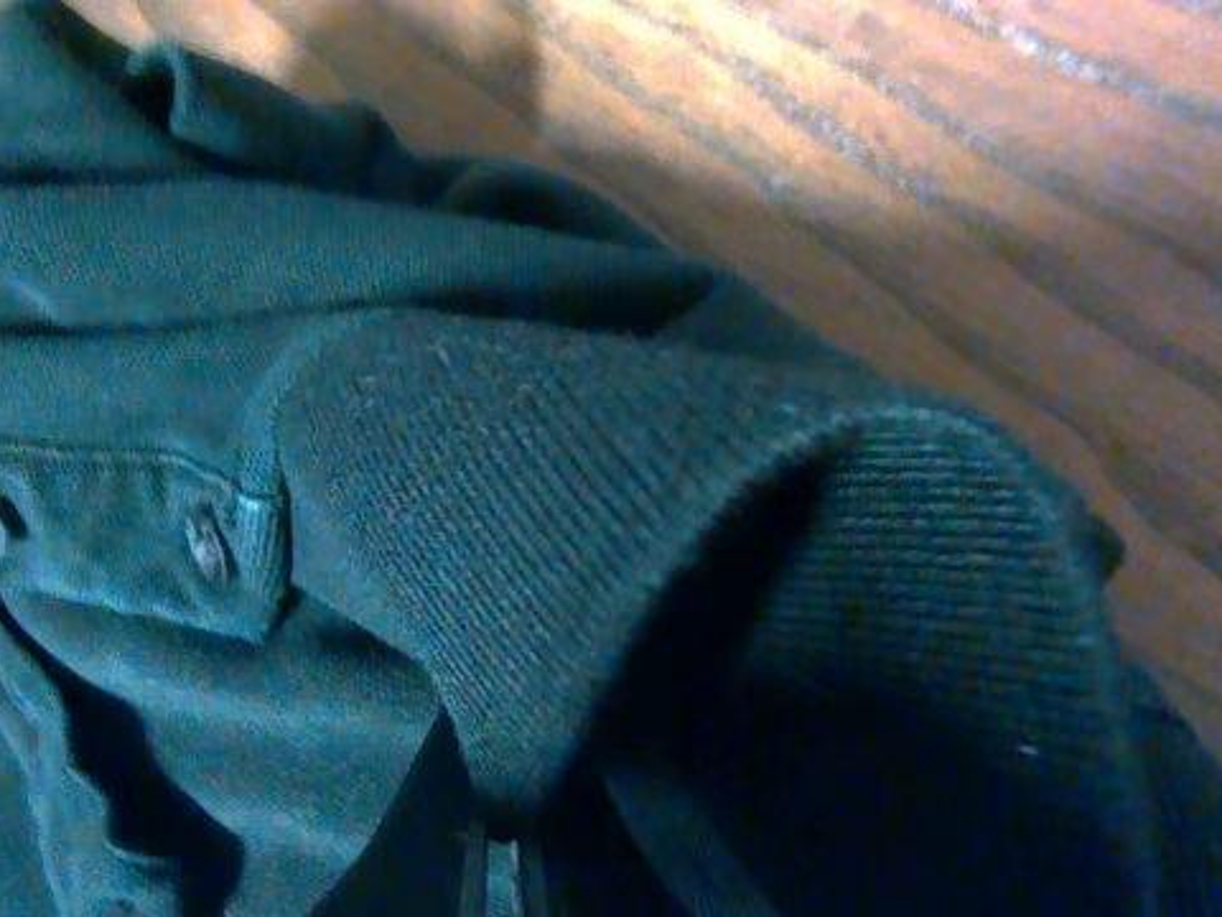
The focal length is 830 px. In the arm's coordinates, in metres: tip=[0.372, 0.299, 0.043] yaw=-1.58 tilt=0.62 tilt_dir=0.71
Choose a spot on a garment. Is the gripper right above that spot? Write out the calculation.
Garment: pixel (383, 487)
Going straight down, the gripper lands at: (632, 666)
Gap right in the image ≈ -0.006 m
Gap up in the image ≈ 0.031 m
Image right, in the arm's axes = (cos(yaw), sin(yaw)) = (cos(-1.58), sin(-1.58)) = (-0.009, -1.000)
Image up, in the arm's axes = (-sin(yaw), cos(yaw)) = (1.000, -0.009)
Move = gap right · image right + gap up · image up = -0.006 · (-0.009, -1.000) + 0.031 · (1.000, -0.009) = (0.031, 0.006) m
Target = tip + move = (0.372, 0.299) + (0.031, 0.006) = (0.403, 0.305) m
Distance to move = √(0.031² + 0.006²) = 0.032 m
Lined up (within 0.02 m)? 0.032 ≥ 0.02, so no
